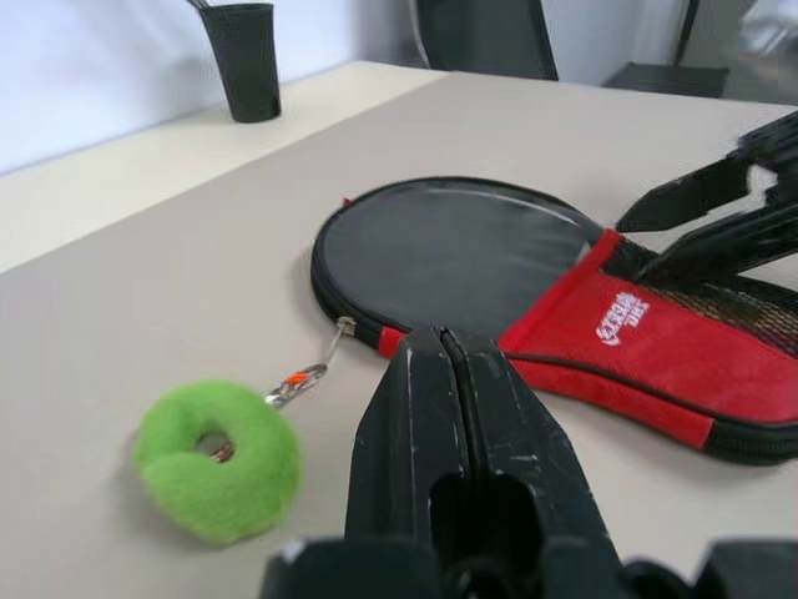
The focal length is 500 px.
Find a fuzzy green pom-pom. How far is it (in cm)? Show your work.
Position in the image: (226, 502)
Edge pixels: (166, 512), (271, 407)
Size in pixels = √((271 − 166)² + (512 − 407)²) = 148 px
Real size ≈ 5.5 cm
Depth = focal length × real size / size in pixels = 500 × 5.5 / 148 = 18.6 cm
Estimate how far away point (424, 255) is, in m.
0.292
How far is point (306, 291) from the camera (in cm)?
30.9
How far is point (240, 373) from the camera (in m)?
0.250
